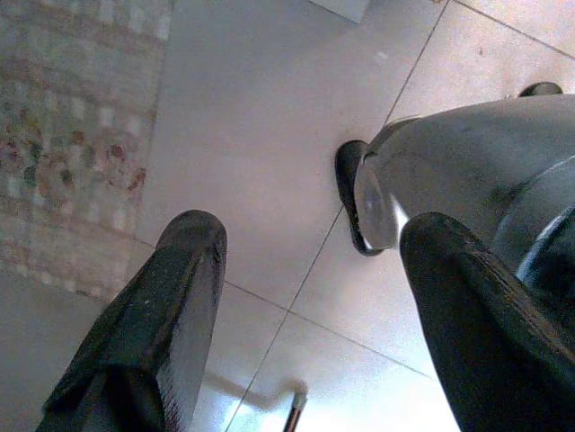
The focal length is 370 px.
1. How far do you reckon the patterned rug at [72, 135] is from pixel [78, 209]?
5.2 inches.
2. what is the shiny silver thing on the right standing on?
a pale tiled floor
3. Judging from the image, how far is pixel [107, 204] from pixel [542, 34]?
29.8 inches.
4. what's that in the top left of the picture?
a patterned rug with reddish flowers
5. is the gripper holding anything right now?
no, its two dark fingers are open with nothing gripped between them.
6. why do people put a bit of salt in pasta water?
it seasons the pasta as it cooks so it doesn't taste bland.
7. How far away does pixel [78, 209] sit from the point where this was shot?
26.1 inches.
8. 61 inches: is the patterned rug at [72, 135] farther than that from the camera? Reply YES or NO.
NO.
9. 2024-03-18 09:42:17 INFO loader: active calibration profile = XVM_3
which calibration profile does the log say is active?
the active calibration profile is XVM_3.
